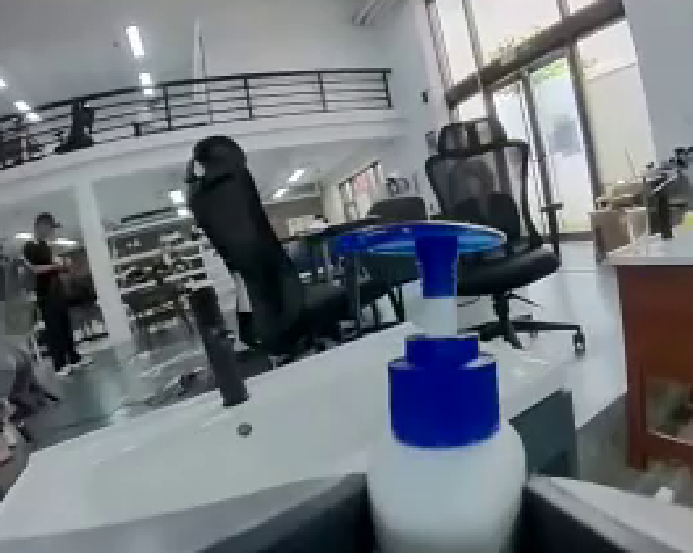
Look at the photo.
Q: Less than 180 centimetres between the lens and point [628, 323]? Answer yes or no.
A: Yes.
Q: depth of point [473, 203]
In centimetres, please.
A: About 179.4 centimetres from the camera.
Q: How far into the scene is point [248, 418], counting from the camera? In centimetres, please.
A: Around 56.4 centimetres.
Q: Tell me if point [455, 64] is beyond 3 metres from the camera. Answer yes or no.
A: Yes.
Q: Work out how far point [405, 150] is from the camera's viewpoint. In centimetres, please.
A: Its depth is about 683.7 centimetres.
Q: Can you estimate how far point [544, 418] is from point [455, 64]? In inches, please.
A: Somewhere around 255.7 inches.
